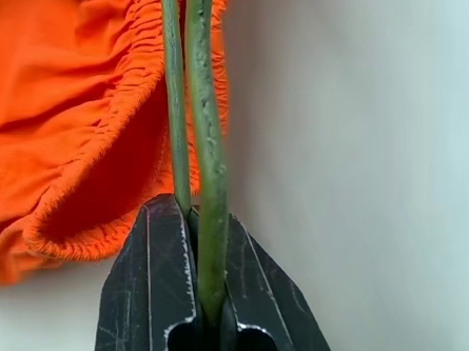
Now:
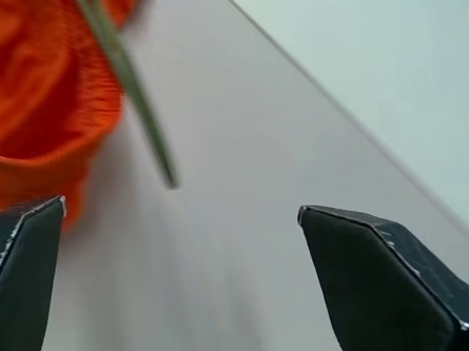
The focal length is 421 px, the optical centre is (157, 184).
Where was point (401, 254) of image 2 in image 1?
on the gripper
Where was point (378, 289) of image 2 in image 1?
on the gripper
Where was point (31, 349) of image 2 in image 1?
on the gripper
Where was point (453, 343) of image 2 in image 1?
on the gripper
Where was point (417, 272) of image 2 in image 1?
on the gripper
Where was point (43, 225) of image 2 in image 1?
on the gripper
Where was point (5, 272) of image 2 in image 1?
on the gripper
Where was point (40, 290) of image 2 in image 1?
on the gripper
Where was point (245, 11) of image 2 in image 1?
out of view
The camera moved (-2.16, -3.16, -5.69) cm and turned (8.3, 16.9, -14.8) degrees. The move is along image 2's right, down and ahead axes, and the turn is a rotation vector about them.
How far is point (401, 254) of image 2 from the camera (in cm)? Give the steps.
Match in image 1: it moves with the camera, so can't triangulate
Depth ≈ 6.8 cm
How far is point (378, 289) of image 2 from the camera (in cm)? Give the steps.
Match in image 1: it moves with the camera, so can't triangulate
Depth ≈ 7.1 cm
